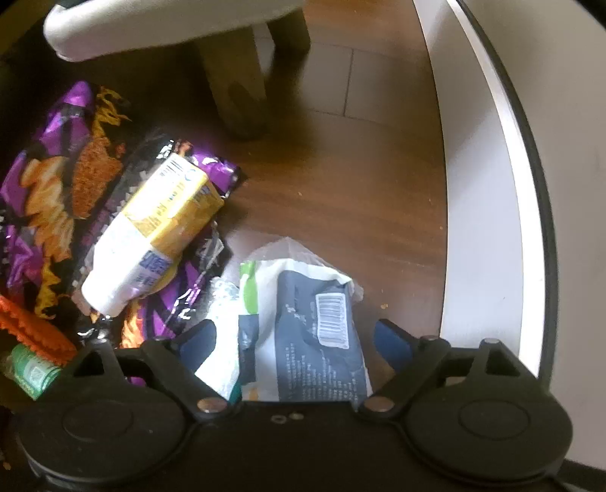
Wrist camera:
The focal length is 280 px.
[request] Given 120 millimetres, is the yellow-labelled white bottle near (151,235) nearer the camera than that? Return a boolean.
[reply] false
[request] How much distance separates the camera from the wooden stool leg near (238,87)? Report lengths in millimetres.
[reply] ~202 millimetres
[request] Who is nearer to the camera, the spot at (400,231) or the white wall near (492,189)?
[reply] the white wall near (492,189)
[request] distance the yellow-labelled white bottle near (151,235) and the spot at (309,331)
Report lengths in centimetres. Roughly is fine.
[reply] ~12 centimetres
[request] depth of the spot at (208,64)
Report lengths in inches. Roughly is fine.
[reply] ~7 inches
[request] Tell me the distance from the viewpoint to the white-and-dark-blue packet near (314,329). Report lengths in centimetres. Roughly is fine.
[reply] ~15 centimetres
